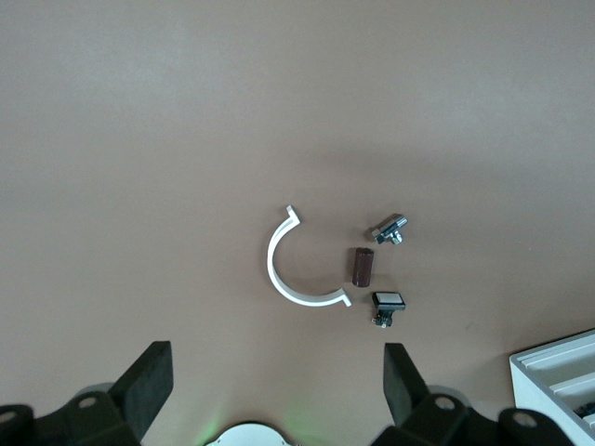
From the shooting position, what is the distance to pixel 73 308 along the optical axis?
1.958 ft

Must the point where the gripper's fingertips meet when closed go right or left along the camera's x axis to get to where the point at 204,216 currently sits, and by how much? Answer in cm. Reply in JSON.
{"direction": "left", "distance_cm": 14.0}

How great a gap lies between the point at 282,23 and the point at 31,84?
1.163ft

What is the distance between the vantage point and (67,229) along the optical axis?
0.556 meters

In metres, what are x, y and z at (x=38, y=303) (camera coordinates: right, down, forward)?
(-0.433, 0.126, 0.590)

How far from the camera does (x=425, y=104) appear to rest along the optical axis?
540mm

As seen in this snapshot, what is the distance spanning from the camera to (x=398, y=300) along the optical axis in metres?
0.621

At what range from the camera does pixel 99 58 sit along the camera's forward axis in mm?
487

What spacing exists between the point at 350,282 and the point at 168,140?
1.212 ft

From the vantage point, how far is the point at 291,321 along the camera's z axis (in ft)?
2.088

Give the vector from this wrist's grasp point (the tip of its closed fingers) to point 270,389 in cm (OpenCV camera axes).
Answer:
(-4.7, 24.6, 51.4)

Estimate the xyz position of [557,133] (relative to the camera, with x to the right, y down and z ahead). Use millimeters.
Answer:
(410, -150, 570)

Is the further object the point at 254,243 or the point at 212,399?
the point at 212,399

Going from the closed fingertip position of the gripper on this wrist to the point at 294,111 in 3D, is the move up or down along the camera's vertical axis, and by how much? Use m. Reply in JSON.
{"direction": "up", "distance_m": 0.232}

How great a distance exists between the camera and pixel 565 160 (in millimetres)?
585

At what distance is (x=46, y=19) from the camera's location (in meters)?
0.470

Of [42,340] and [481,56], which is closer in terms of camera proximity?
[481,56]

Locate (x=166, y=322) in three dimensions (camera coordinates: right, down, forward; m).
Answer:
(-0.230, 0.166, 0.619)

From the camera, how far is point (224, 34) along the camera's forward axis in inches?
19.30

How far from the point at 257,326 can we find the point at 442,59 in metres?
0.519

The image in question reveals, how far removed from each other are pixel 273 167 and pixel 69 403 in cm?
46.8

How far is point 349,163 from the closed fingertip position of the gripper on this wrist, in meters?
0.434

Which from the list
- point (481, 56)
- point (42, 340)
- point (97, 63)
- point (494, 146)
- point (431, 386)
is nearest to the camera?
point (97, 63)

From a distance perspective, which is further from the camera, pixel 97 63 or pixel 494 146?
pixel 494 146

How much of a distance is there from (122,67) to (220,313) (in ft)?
1.333

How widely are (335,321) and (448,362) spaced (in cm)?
24.7

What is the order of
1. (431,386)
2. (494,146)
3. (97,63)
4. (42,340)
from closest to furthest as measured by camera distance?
(97,63) → (494,146) → (42,340) → (431,386)
